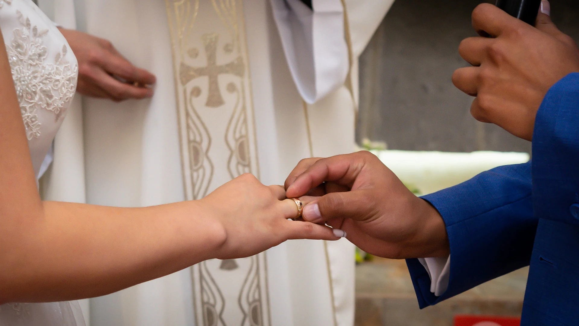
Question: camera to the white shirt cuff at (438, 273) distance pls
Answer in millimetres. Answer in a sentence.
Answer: The distance from the camera to the white shirt cuff at (438, 273) is 727 mm.

